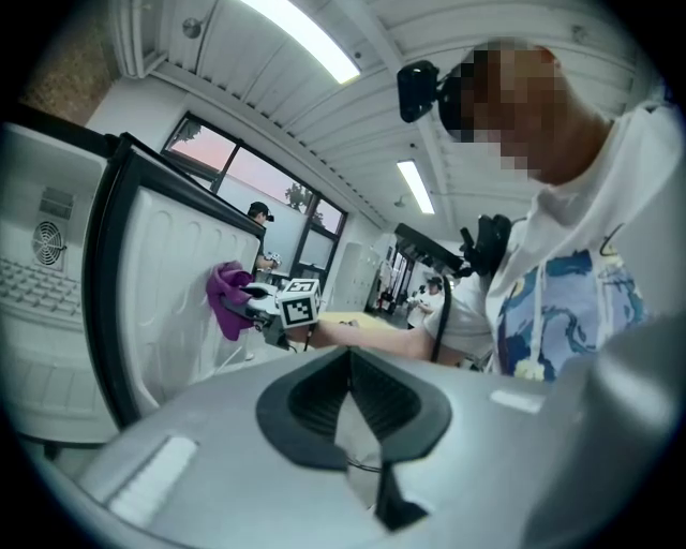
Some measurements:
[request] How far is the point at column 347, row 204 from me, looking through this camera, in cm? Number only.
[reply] 298.4
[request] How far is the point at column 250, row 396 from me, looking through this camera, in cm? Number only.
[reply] 5.1
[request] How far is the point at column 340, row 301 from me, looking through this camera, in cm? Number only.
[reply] 291.5
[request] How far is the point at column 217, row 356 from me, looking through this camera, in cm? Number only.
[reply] 32.0
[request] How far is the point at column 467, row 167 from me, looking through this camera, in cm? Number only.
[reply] 131.9
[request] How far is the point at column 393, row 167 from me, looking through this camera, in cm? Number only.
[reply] 184.5
